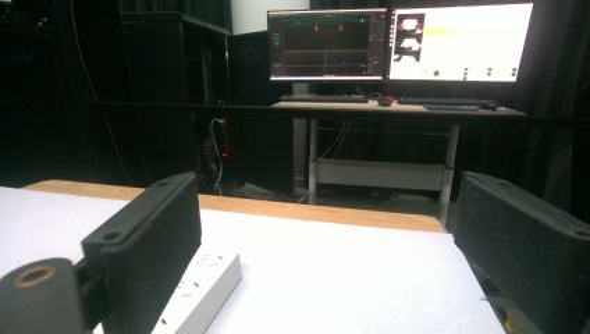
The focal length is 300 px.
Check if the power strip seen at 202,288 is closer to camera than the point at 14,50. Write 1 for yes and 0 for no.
1

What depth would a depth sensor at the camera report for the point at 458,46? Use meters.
1.43

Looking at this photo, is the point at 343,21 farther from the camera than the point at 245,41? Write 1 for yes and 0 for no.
0

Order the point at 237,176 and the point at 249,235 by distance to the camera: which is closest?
point at 249,235

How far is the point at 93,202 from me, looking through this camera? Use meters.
0.49

